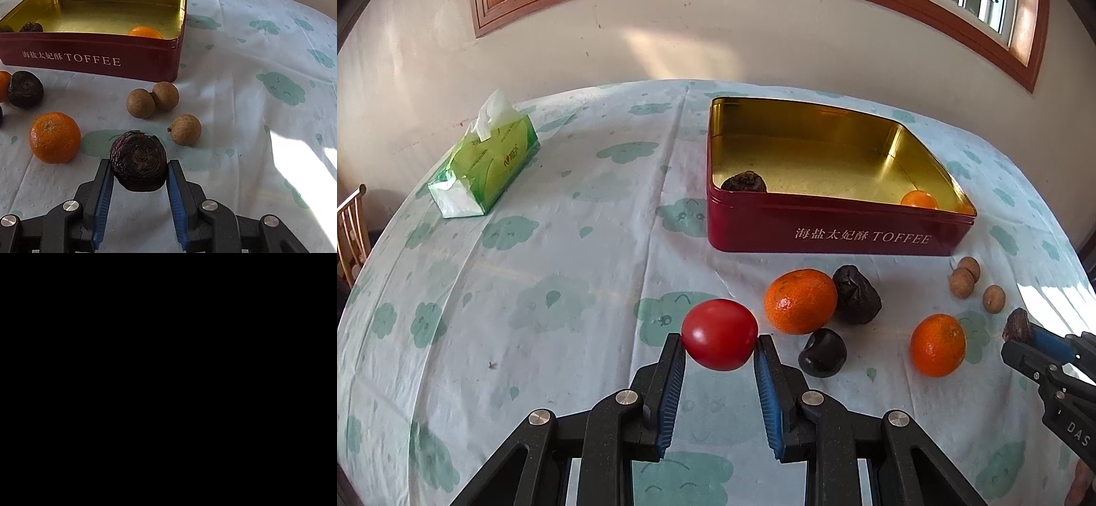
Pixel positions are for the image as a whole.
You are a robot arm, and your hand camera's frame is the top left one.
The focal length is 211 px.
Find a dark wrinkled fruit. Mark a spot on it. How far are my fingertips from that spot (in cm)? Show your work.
Where the fingertips would meet: at (141, 170), depth ≈ 12.9 cm
Dark wrinkled fruit: at (139, 160), depth ≈ 11.0 cm
Ahead = object depth − fingertip depth = 11.0 − 12.9 = -1.9 cm
Right of the fingertips ≈ -0.1 cm
Down from the fingertips ≈ -1.1 cm
Distance = √(ahead² + right² + down²) = √((-1.9)² + (-0.1)² + (-1.1)²) = 2.2 cm
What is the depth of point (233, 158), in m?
0.158
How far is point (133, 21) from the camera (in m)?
0.280
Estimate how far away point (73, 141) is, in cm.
15.0
